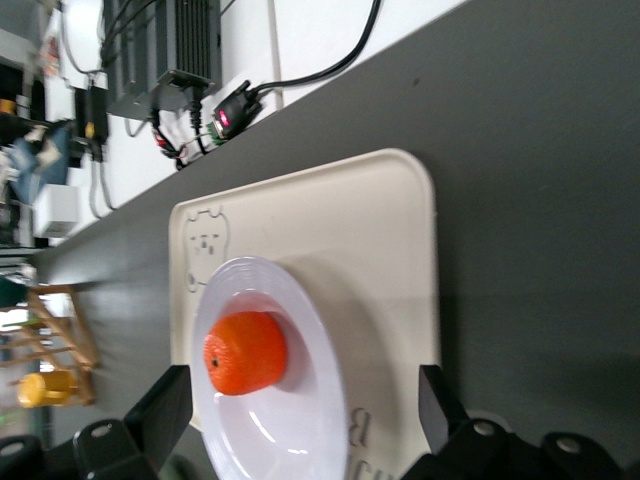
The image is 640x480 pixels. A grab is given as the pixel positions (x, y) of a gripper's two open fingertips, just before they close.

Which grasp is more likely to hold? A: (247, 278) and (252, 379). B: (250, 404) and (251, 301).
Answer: B

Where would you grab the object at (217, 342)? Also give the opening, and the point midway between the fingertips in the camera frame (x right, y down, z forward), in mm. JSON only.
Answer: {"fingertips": [[244, 302], [251, 403]], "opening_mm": 84, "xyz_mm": [-64, 93, 327]}

